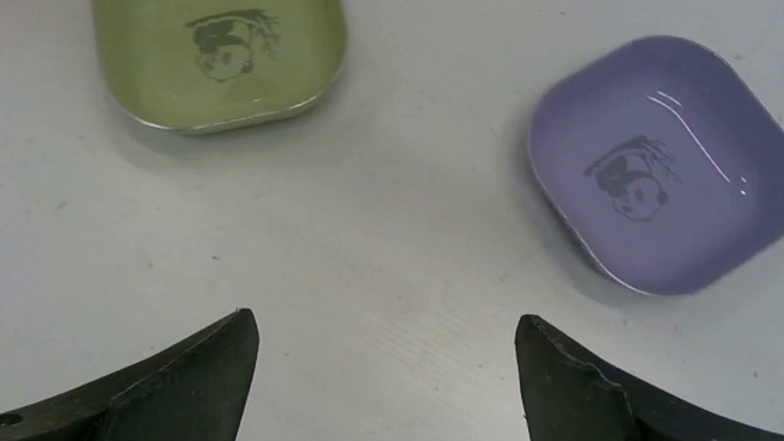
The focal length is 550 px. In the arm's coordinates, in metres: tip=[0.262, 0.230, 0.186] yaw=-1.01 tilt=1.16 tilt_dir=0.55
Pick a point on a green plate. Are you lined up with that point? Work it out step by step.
Green plate: pixel (218, 20)
Where the gripper would land if lowered straight down: (388, 377)
Gap right in the image ≈ -0.116 m
Gap up in the image ≈ 0.225 m
Image right, in the arm's axes = (cos(yaw), sin(yaw)) = (cos(-1.01), sin(-1.01)) = (0.532, -0.847)
Image up, in the arm's axes = (-sin(yaw), cos(yaw)) = (0.847, 0.532)
Move = gap right * image right + gap up * image up = -0.116 * (0.532, -0.847) + 0.225 * (0.847, 0.532) = (0.129, 0.218) m
Goal = tip + move = (0.262, 0.230) + (0.129, 0.218) = (0.391, 0.448) m
Length of the move = sqrt(0.129^2 + 0.218^2) = 0.253 m
Lined up (within 0.02 m)? 0.253 >= 0.02, so no
